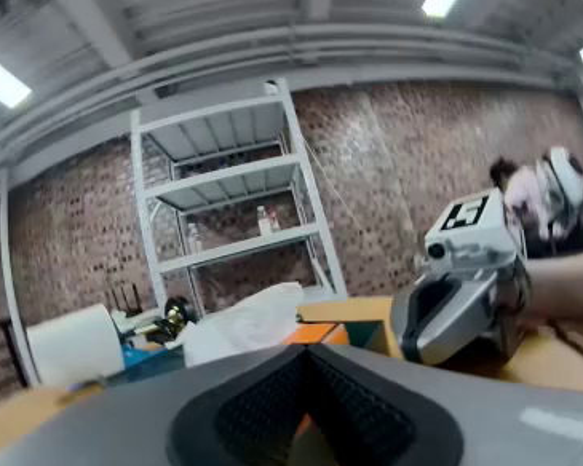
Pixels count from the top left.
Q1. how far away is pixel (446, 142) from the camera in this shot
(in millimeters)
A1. That's 2041 mm.

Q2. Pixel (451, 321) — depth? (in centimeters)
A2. 15 cm.

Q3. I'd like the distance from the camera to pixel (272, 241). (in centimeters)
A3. 128 cm, roughly.

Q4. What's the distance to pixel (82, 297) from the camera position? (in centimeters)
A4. The camera is 168 cm from pixel (82, 297).

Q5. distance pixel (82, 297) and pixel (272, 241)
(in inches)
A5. I get 72 in.

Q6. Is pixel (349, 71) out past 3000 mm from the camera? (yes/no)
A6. no

